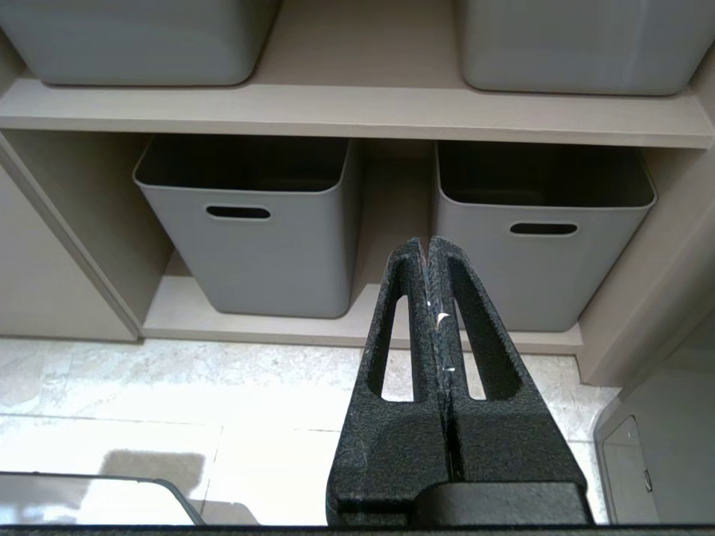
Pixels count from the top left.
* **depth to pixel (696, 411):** 18 inches
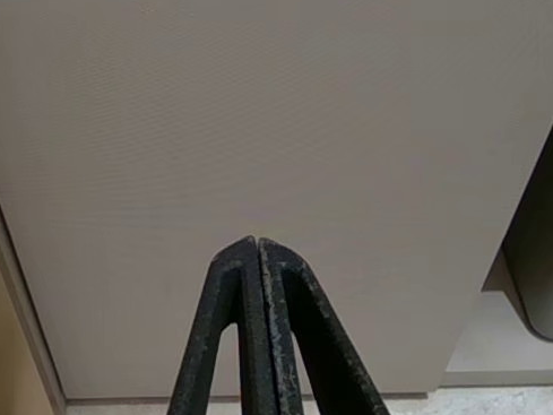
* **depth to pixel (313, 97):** 20 inches
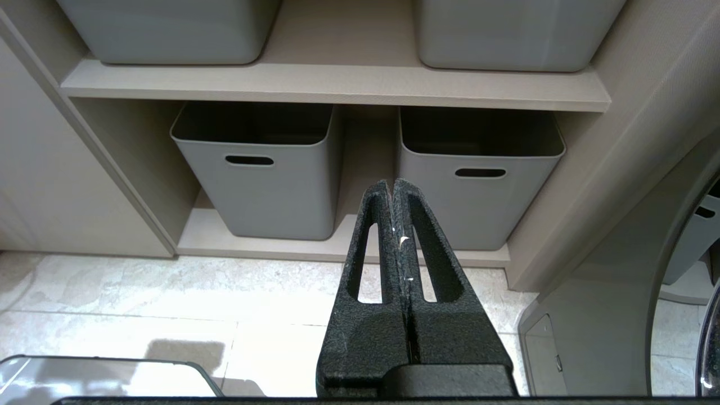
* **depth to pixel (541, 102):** 19 inches
